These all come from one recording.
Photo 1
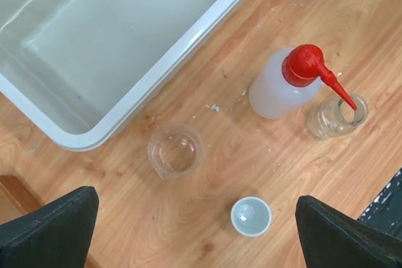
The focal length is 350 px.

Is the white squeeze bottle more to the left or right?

Right

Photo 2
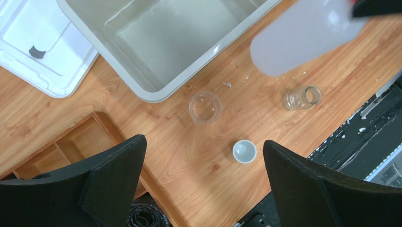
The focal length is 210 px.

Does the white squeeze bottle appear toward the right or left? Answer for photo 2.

Right

